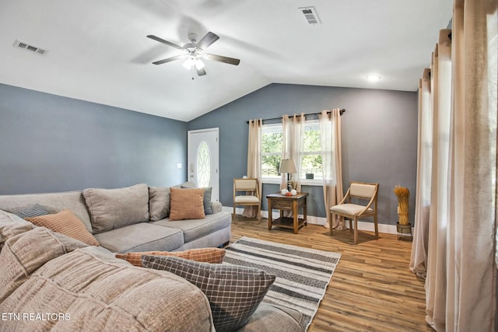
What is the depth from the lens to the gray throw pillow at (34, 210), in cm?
193.2
